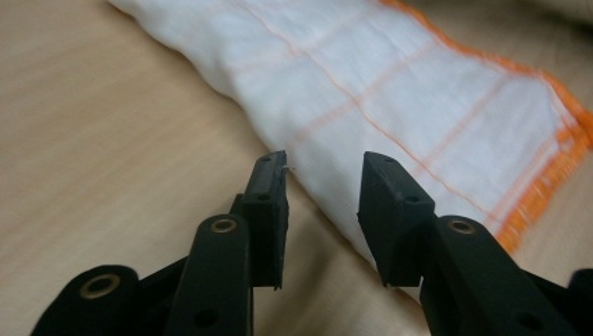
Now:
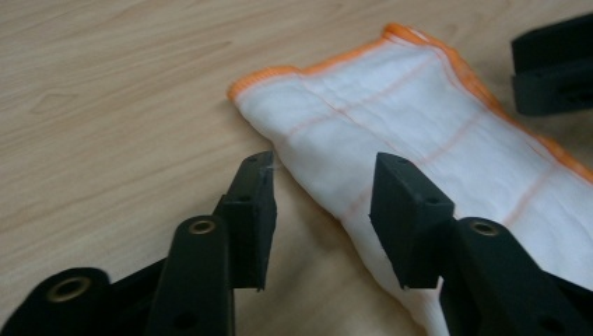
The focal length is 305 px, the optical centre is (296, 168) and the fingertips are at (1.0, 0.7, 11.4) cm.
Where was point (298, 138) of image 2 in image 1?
[149, 5]
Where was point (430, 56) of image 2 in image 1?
out of view
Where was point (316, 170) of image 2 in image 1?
[161, 22]
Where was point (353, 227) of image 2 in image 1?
[192, 55]
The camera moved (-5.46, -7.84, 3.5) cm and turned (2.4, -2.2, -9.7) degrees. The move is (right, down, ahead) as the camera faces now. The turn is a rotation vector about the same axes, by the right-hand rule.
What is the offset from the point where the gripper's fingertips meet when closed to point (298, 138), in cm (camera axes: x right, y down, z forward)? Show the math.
Match in image 1: (149, 5)
Lens distortion: small
Without the rotation = (149, 5) rotated by (-2.4, 2.2, 9.7) degrees = (193, 3)
Shift in y = 3 - 138 = -135 px
Pixels from centre = 3 - 168 = -165 px
Depth = (focal length * move down - pixels from centre * move ahead) / shift = (305 * (-7.84) - (-165) * 3.5) / (-135) = (-2391.2 - (-577.5)) / (-135) = -1813.7 / (-135) = 13.4 cm
Right of the camera = (x - centre x) * depth / focal length = (298 - 296) * 13.4 / 305 = 0.1 cm
Down from the camera = (y - centre y) * depth / focal length = (138 - 168) * 13.4 / 305 = -1.3 cm
From the fingertips = (right, down, depth) - fingertips = (0.1, -1.3, 13.4) - (1.0, 0.7, 11.4) = (-0.9, -2.0, 2.0) cm
Is that point where the fingertips would close? no
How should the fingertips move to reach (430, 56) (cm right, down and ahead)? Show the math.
Match in image 1: out of view, so can't triangulate
Depth by eye ~ 20.0 cm
Right of the camera = (x - centre x) * depth / focal length = (430 - 296) * 20.0 / 305 = 8.8 cm
Down from the camera = (y - centre y) * depth / focal length = (56 - 168) * 20.0 / 305 = -7.3 cm
From the fingertips = (right, down, depth) - fingertips = (8.8, -7.3, 20.0) - (1.0, 0.7, 11.4) = (7.8, -8.0, 8.6) cm
Is that point where the fingertips would close? no
